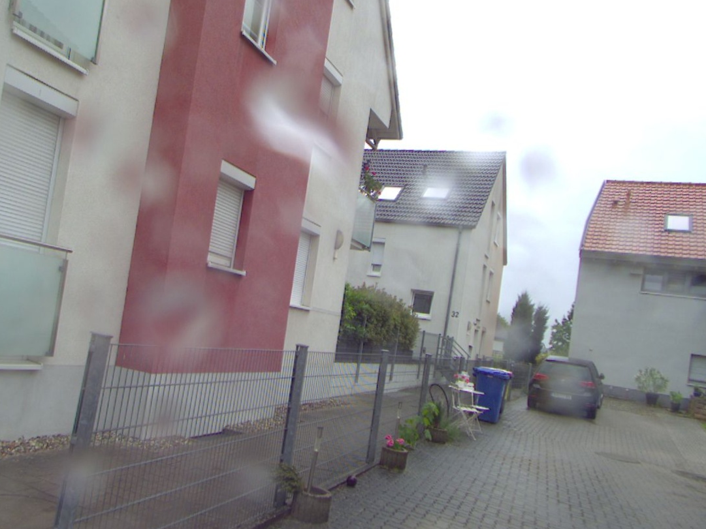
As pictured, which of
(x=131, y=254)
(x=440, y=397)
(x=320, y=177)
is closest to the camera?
(x=131, y=254)

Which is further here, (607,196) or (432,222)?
(607,196)

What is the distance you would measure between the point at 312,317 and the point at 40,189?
679 centimetres

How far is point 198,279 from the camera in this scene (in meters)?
7.53

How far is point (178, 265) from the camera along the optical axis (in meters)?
7.12

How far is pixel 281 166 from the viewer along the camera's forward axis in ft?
30.4

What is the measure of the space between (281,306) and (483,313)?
21.9 m

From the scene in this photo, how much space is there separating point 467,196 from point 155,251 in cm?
2201

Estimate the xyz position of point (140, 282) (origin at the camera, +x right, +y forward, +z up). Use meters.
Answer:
(-2.41, 7.06, -0.19)

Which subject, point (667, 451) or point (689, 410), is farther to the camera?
point (689, 410)

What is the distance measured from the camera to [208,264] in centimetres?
769

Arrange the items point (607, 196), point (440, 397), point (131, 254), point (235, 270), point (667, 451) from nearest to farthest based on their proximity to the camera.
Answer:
point (131, 254) < point (235, 270) < point (440, 397) < point (667, 451) < point (607, 196)

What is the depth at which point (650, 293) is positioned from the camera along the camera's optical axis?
27.8 m

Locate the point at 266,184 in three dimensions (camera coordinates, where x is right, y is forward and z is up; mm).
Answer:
(-1207, 8850, 1059)

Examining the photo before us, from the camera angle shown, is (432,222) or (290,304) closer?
(290,304)

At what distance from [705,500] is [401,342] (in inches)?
389

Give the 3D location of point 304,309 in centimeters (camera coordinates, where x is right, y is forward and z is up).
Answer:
(-89, 1165, -78)

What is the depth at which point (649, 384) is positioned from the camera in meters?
27.2

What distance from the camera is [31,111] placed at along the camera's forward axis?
5844mm

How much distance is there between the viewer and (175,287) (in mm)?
7103

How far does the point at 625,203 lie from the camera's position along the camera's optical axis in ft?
104

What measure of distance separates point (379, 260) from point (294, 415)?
16734 millimetres

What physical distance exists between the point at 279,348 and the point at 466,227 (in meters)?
17.1
